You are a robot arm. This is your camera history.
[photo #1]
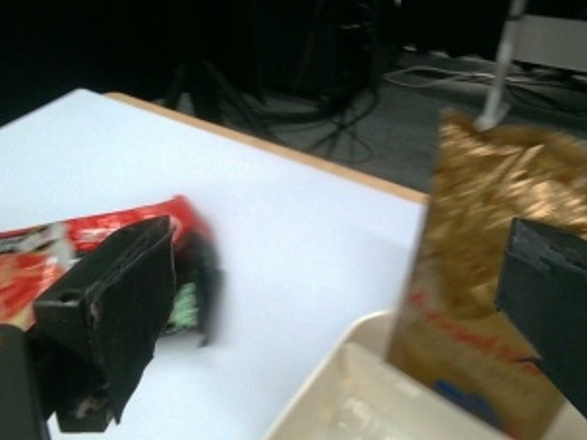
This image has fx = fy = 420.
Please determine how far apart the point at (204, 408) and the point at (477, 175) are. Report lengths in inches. 8.8
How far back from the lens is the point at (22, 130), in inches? 22.8
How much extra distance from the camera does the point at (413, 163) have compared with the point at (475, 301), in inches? 52.0
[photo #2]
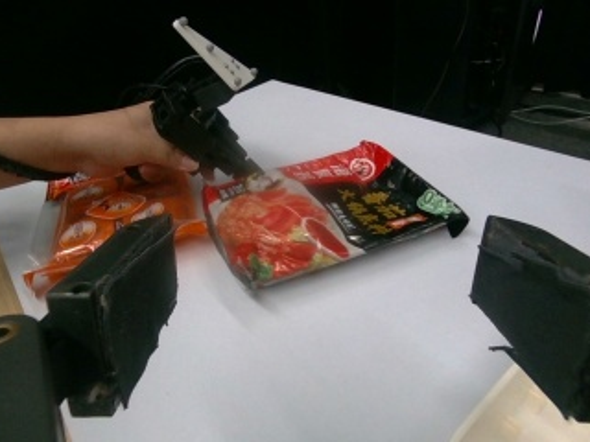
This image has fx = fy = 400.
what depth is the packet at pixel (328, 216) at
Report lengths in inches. 13.8
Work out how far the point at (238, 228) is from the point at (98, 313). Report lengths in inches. 11.0
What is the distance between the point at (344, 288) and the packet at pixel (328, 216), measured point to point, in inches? 2.7
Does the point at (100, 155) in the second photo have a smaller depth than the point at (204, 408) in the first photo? No
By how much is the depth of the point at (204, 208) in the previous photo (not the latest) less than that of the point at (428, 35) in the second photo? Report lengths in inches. 40.7
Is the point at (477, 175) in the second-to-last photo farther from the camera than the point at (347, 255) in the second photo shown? No
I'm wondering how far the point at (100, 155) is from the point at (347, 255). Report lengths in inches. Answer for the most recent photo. 9.7
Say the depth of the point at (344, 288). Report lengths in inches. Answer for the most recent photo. 12.3
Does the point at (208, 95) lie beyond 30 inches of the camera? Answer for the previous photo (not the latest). Yes
